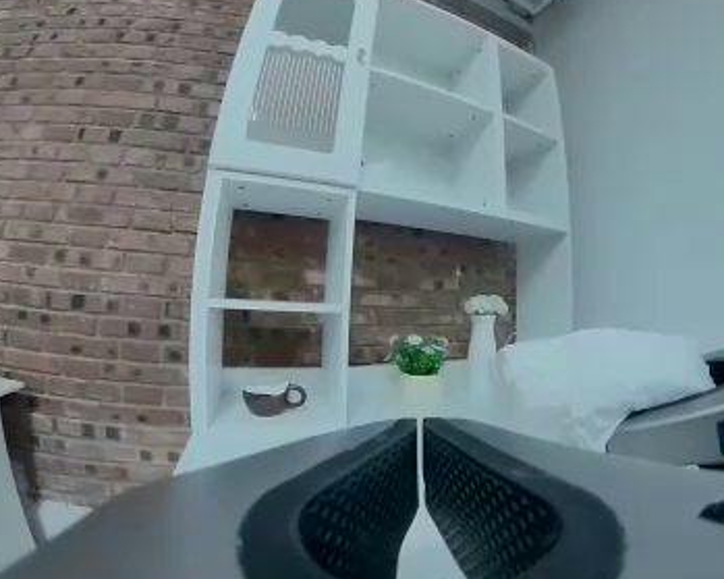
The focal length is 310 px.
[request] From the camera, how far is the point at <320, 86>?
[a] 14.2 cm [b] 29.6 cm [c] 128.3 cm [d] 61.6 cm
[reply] d
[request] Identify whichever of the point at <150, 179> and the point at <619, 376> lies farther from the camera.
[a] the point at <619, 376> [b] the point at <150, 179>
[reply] b
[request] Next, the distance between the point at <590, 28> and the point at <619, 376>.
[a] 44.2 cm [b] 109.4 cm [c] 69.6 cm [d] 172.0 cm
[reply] d
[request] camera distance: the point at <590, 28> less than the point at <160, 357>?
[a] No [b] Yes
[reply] a
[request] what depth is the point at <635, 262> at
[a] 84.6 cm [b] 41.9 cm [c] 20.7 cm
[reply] a
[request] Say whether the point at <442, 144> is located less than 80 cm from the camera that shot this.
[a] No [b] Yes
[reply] a
